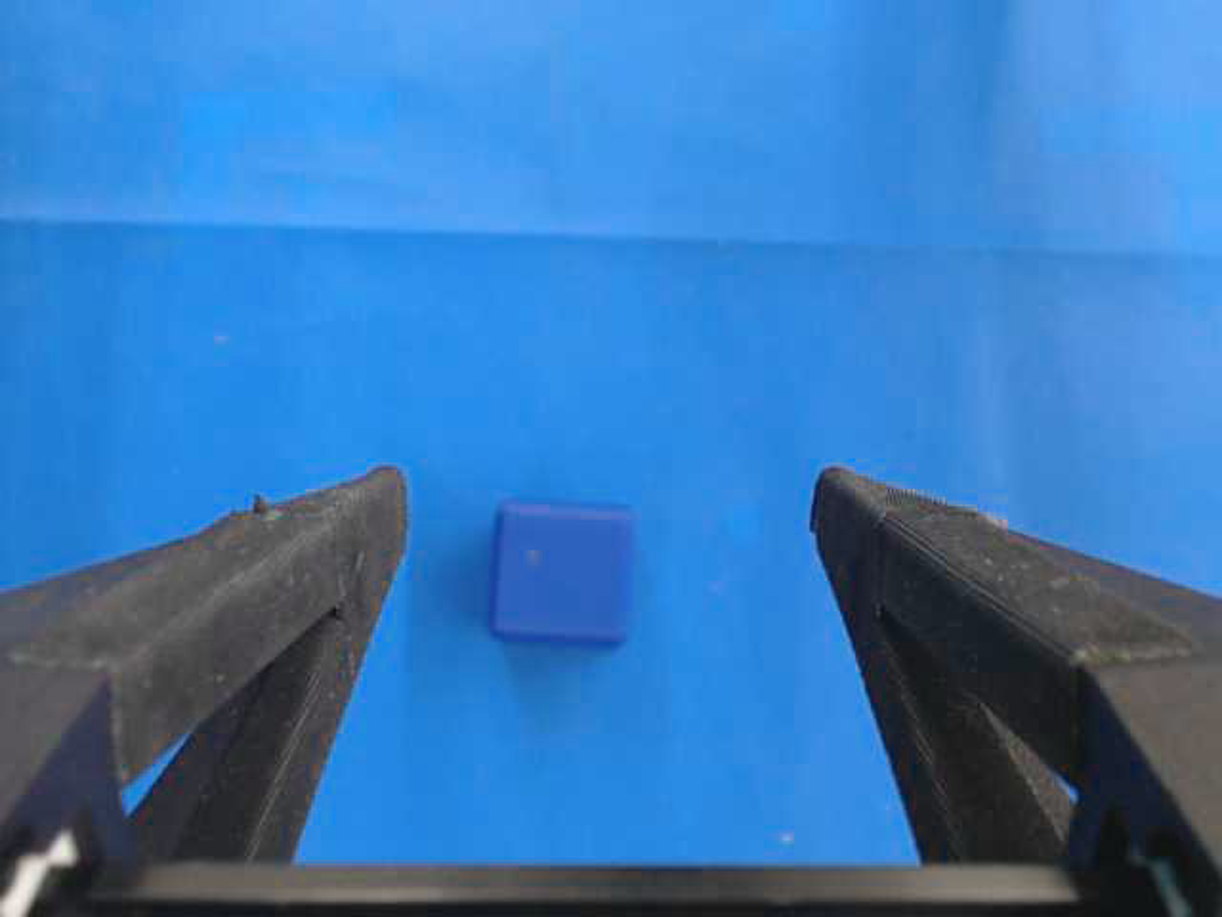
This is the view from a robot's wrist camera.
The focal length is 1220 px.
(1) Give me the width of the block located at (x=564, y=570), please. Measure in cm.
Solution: 4.0 cm
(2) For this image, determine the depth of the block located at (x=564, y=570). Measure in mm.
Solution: 337 mm
